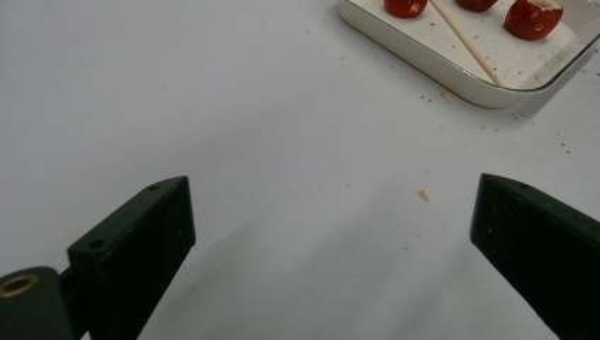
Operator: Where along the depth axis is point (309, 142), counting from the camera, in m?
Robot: 0.150 metres
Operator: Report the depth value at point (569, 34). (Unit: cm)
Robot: 22.0 centimetres
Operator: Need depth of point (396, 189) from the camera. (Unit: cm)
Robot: 13.8 centimetres
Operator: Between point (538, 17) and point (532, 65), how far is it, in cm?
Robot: 3.3 centimetres
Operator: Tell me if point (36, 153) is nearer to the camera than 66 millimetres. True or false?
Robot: false
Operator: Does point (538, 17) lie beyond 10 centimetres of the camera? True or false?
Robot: true
